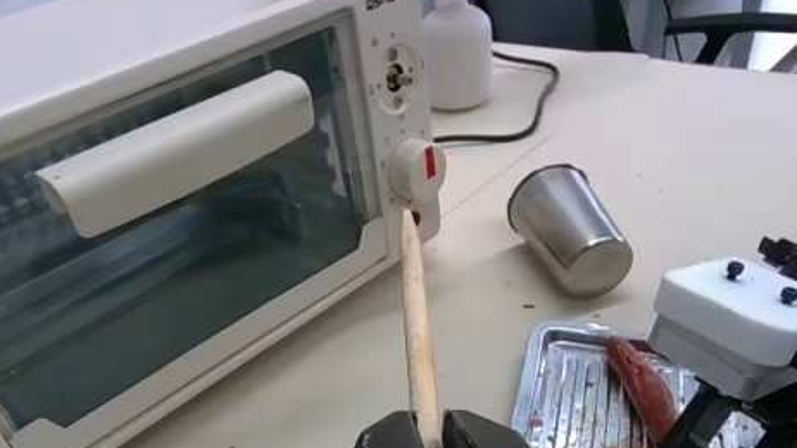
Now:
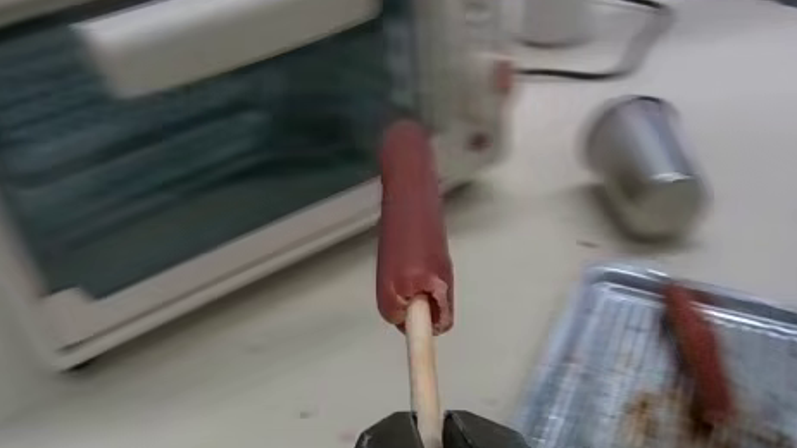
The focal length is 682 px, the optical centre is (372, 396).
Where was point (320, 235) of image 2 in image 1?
[275, 329]
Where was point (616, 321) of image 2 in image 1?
[569, 378]
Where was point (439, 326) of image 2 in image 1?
moved
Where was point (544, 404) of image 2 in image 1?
out of view
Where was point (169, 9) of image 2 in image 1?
[119, 145]
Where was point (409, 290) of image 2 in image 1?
moved
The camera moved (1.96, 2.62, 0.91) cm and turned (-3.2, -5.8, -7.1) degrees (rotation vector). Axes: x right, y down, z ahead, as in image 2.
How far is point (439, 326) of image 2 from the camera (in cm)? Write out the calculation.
In image 1: it moved, so can't triangulate
Depth ≈ 12.3 cm
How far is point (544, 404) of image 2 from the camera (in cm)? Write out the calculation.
In image 1: out of view, so can't triangulate
Depth ≈ 30.4 cm
